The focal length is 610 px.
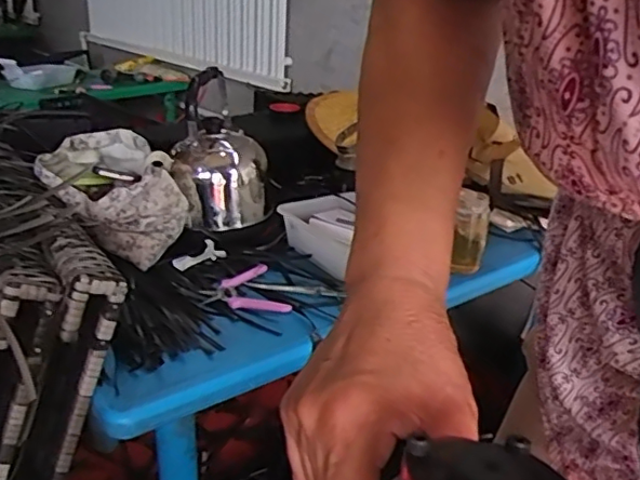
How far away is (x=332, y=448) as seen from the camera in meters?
0.256

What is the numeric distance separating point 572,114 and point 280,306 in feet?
2.723

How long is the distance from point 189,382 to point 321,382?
0.568m

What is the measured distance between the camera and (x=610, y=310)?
296 millimetres

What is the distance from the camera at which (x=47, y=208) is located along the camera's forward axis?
0.837 meters

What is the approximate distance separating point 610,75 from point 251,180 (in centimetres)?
109.0

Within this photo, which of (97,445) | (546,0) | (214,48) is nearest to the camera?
(546,0)

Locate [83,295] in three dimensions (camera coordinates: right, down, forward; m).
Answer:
(-0.278, 0.066, 0.712)

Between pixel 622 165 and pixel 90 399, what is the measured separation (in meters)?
0.745

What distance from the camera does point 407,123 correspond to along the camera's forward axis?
0.334 m

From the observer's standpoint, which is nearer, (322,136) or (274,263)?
(274,263)

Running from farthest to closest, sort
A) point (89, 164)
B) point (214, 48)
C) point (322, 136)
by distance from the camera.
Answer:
1. point (214, 48)
2. point (322, 136)
3. point (89, 164)

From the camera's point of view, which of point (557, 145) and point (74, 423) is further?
point (74, 423)

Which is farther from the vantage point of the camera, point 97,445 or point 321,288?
point 97,445

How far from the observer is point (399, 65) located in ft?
1.145

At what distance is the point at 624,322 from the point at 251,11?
2.379 metres

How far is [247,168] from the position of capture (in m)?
1.189

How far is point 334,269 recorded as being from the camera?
110.4 cm

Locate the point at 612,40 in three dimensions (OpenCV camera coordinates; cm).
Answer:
(7.0, -4.8, 15.2)

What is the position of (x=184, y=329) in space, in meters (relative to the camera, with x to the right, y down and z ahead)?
(-0.205, 0.135, 0.918)

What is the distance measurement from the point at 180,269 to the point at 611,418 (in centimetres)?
86.4

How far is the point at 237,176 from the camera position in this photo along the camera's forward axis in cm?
119.2

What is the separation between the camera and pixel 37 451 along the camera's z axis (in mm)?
898
